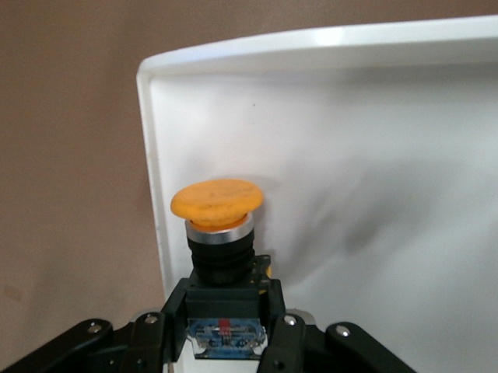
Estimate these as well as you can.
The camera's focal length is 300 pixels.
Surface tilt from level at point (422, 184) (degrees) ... 5
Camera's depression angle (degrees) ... 71
